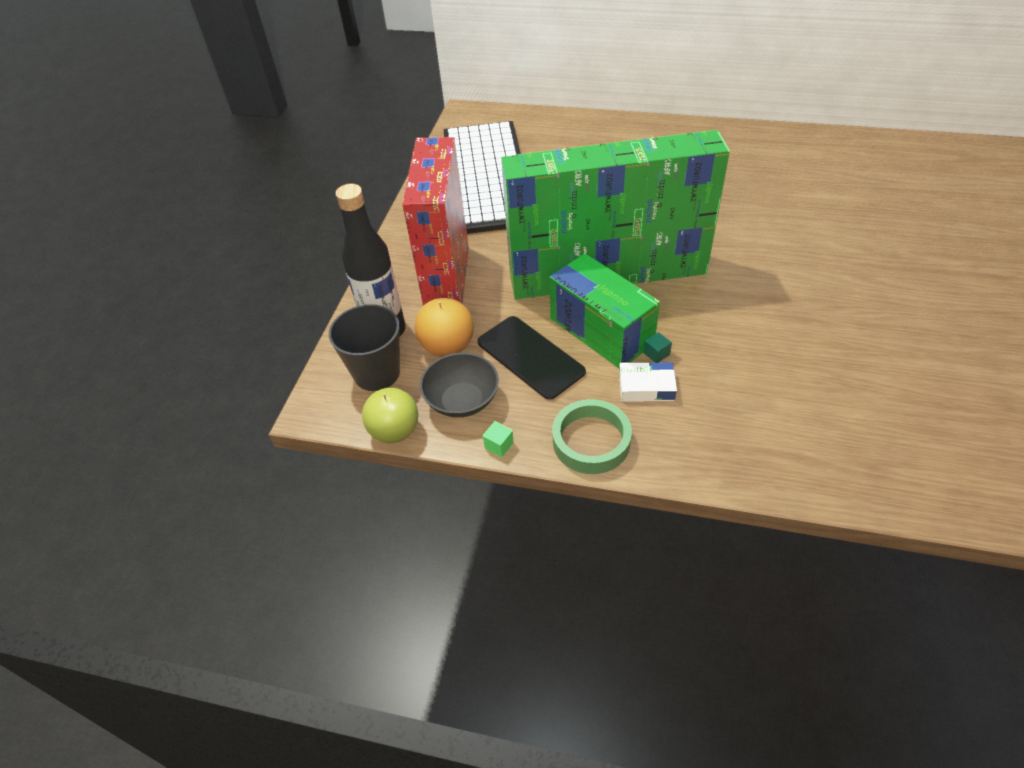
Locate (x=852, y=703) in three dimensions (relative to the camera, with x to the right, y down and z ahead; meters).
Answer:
(0.624, 0.585, 1.363)

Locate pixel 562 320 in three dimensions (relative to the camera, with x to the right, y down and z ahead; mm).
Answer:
(70, -88, 1030)

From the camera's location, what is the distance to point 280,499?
1.720 meters

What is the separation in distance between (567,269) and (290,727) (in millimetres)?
658

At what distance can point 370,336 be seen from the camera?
3.277 feet

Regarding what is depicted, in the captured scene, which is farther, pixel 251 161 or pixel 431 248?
pixel 251 161

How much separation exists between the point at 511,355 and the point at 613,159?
284 mm

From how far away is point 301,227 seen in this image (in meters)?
2.383

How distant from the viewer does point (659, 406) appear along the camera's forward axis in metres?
0.942

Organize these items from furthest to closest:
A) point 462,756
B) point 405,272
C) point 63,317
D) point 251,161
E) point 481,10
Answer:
point 251,161, point 63,317, point 481,10, point 405,272, point 462,756

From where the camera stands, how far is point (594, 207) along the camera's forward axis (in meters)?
0.977

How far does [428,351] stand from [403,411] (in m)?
0.132

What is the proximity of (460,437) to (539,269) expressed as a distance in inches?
10.86

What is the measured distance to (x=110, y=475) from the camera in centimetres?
179.2

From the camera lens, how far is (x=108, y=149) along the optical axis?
2.756 m

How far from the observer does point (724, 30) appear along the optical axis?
1.252 m

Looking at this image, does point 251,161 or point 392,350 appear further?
point 251,161

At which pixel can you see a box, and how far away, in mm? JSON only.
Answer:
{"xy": [603, 309], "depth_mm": 946}
